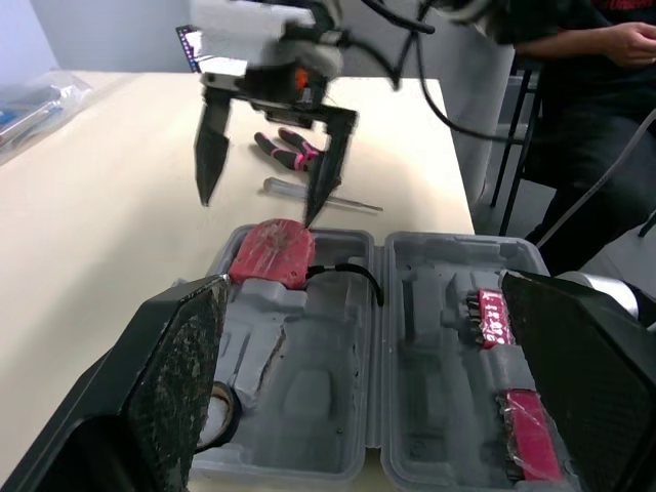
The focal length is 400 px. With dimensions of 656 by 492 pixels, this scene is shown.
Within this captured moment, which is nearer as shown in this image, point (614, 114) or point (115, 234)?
point (115, 234)

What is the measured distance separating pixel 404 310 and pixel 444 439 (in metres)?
0.088

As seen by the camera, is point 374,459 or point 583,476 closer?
point 583,476

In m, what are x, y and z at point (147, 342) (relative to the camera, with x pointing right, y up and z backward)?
(-0.029, -0.015, -0.064)

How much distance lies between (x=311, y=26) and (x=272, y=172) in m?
0.279

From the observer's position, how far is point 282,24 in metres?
0.174

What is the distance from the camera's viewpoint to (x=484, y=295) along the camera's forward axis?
10.45 inches

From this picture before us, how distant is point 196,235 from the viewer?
368 mm

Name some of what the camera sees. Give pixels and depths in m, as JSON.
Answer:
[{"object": "tool case", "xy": [309, 410], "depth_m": 0.218}, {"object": "tape measure", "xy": [273, 253], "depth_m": 0.311}]

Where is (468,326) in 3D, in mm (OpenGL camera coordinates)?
(87, -50, -256)

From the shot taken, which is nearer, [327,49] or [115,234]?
[327,49]

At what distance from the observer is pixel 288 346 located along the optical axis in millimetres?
253

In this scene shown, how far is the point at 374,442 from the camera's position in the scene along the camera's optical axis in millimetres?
194

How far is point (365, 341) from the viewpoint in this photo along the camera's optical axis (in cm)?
24.6

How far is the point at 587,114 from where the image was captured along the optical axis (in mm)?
953

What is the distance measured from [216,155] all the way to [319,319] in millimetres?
126

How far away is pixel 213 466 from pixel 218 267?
0.144 metres

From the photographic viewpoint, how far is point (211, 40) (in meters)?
0.183
